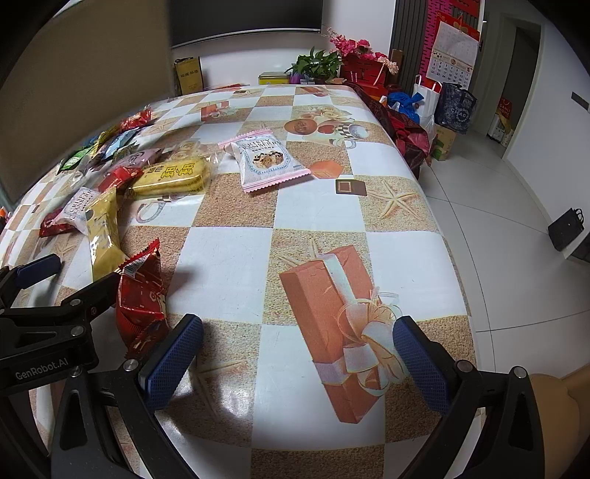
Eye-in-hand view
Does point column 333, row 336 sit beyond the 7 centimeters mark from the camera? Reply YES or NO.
YES

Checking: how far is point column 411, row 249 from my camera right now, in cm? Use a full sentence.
The range from the camera to point column 411, row 249 is 13.9 centimeters.

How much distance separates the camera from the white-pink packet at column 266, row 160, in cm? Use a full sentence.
The estimated depth of the white-pink packet at column 266, row 160 from the camera is 17.4 centimeters.

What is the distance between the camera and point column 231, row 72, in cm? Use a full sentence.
The depth of point column 231, row 72 is 118.3 centimeters.

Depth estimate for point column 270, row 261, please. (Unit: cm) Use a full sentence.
Point column 270, row 261 appears at a camera distance of 13.5 centimeters.

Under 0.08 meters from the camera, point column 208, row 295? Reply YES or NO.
NO

